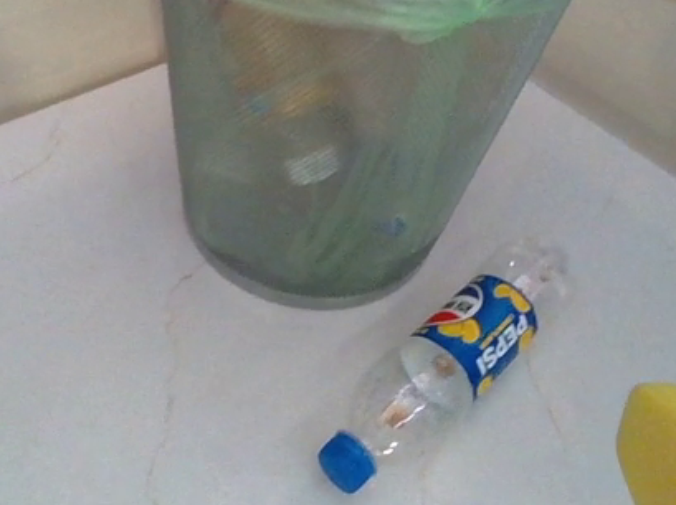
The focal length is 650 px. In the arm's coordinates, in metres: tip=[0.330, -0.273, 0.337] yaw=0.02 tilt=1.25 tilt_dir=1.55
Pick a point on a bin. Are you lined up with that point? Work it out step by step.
Bin: pixel (367, 114)
Spot straight below the gripper: below the image
Error right in the image: about 0.050 m
Error up in the image: about 0.209 m
Image right, in the arm's axes = (cos(yaw), sin(yaw)) = (cos(0.02), sin(0.02)) = (1.000, 0.020)
Image up, in the arm's axes = (-sin(yaw), cos(yaw)) = (-0.020, 1.000)
Move = error right * image right + error up * image up = 0.050 * (1.000, 0.020) + 0.209 * (-0.020, 1.000) = (0.046, 0.210) m
Target = tip + move = (0.330, -0.273) + (0.046, 0.210) = (0.376, -0.063) m
Length of the move = sqrt(0.046^2 + 0.210^2) = 0.215 m
Lined up (within 0.02 m)? 0.215 >= 0.02, so no
